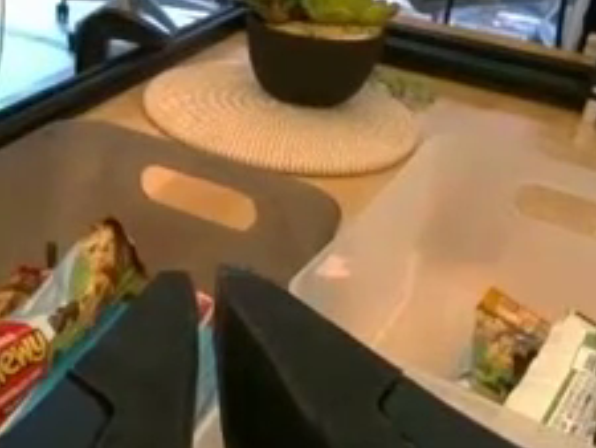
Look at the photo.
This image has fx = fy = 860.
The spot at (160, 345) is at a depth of 8.1 centimeters.
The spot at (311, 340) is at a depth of 8.4 centimeters.
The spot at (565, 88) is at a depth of 75.3 centimeters.
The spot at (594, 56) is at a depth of 84.2 centimeters.
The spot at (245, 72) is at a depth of 69.3 centimeters.
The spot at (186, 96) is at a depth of 63.9 centimeters.
